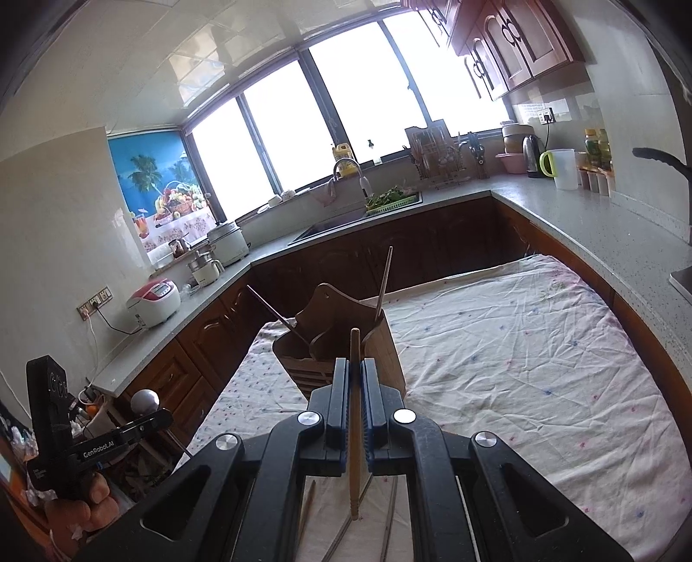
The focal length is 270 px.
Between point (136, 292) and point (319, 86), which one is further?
point (319, 86)

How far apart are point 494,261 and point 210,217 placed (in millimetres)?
2305

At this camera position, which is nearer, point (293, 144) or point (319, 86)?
point (319, 86)

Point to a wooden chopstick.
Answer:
(355, 428)

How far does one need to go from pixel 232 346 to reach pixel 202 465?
4.679ft

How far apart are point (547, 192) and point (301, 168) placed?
1.79 meters

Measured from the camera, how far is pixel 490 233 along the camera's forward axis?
1163 mm

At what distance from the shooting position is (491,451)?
0.181 feet

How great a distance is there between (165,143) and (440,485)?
271.9cm

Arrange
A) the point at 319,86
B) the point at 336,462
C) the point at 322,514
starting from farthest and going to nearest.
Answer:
the point at 319,86, the point at 322,514, the point at 336,462

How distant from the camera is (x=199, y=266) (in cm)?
146.3

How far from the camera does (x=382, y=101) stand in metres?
1.56

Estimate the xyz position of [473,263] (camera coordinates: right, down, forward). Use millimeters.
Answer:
(626, -169, 1268)

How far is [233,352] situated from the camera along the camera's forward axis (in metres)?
1.32

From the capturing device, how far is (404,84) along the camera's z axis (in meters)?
1.45

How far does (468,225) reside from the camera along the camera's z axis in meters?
1.18

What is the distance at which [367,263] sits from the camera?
1417 mm

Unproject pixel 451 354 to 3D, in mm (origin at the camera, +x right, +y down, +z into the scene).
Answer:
(160, 92, 399)
